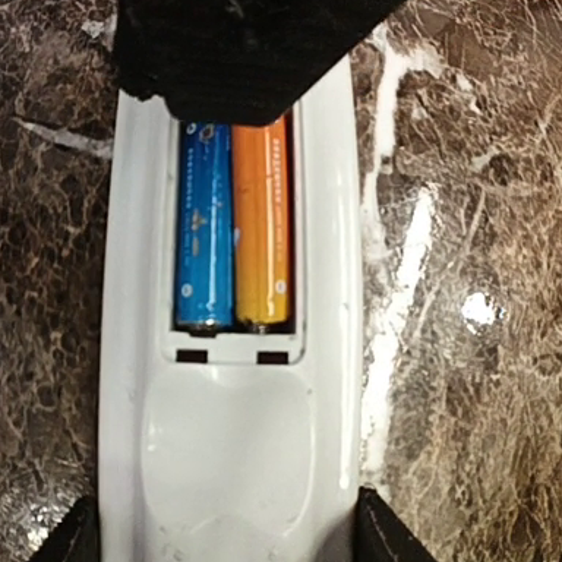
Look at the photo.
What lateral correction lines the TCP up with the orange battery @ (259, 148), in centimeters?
right by 0.5 centimeters

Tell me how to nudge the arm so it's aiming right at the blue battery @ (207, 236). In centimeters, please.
left by 0.4 centimeters, up by 5.4 centimeters

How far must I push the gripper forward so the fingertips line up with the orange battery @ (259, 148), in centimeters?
2.8 centimeters

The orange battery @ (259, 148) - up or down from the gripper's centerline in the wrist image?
up

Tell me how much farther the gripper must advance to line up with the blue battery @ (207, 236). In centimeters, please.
1.9 centimeters

